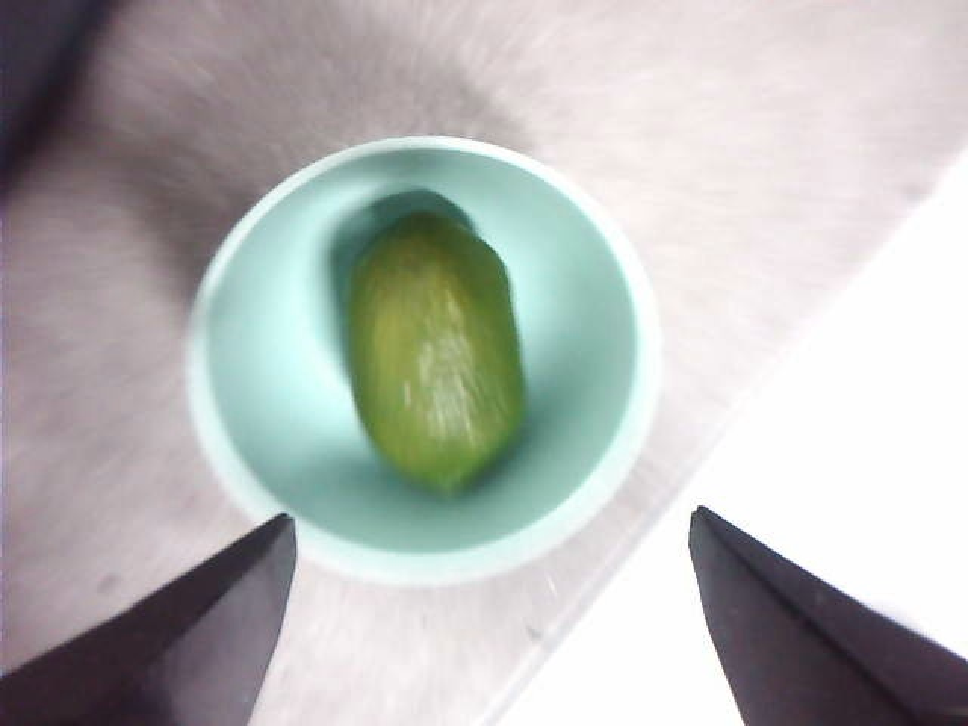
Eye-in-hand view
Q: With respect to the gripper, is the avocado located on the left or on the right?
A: left
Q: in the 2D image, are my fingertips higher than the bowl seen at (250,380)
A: no
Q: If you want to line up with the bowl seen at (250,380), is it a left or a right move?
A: left
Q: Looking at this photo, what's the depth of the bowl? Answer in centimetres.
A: about 20 cm
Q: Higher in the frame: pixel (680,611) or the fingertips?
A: the fingertips
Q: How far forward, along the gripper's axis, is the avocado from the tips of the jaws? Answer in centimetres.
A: about 7 cm
